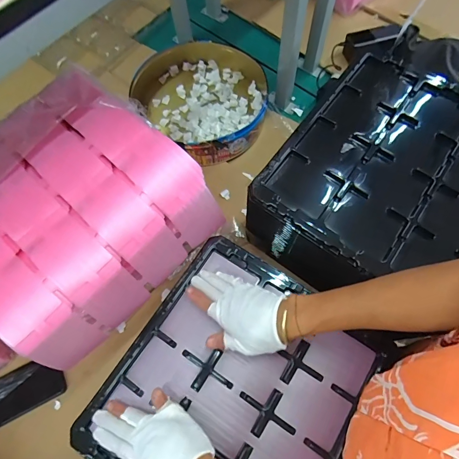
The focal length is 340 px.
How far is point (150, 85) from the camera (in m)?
0.757
